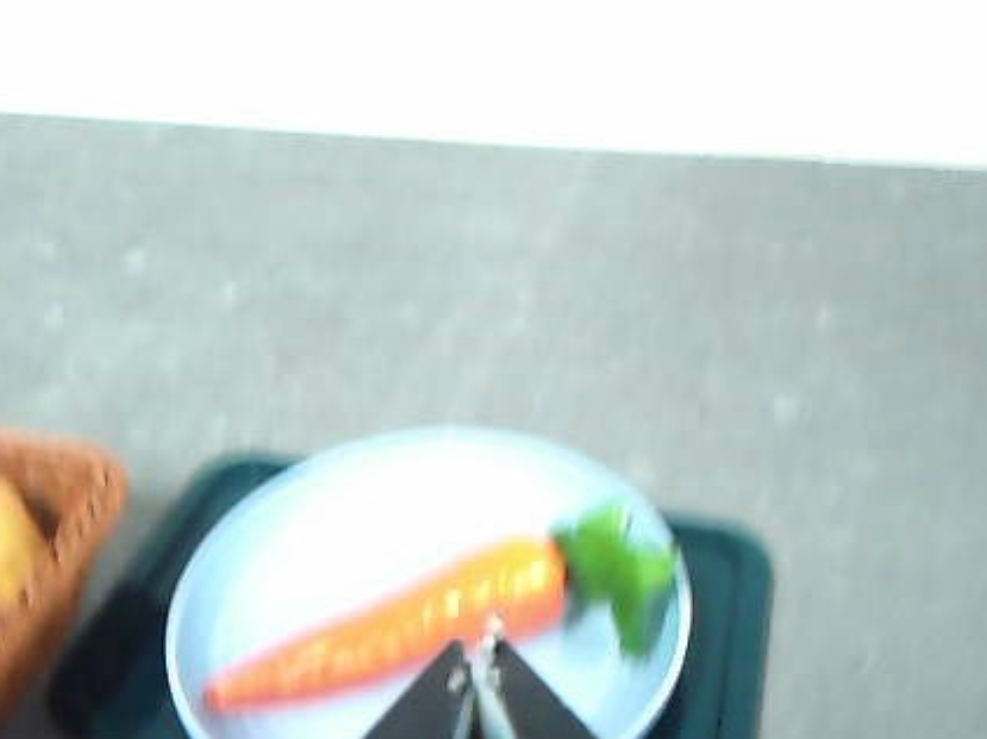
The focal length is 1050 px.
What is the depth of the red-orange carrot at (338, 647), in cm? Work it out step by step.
Real span ≈ 13.8 cm
Edge pixels: (206, 692), (565, 572)
Apparent span = √((565 - 206)² + (692 - 572)²) = 379 px
Depth = focal length · real span / apparent span = 1050 · 13.8 / 379 = 38.2 cm
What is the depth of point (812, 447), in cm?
49.6
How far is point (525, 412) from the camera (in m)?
0.529
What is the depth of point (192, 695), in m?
0.376
